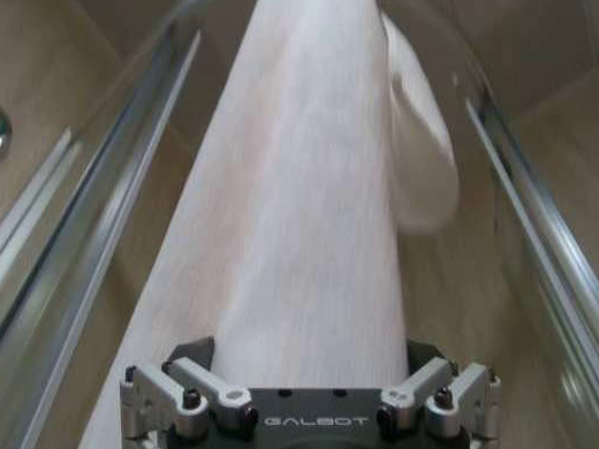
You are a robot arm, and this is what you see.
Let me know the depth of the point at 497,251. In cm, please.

roughly 106.9 cm

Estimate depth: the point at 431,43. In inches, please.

roughly 30.3 in

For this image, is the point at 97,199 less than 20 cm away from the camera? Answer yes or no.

no

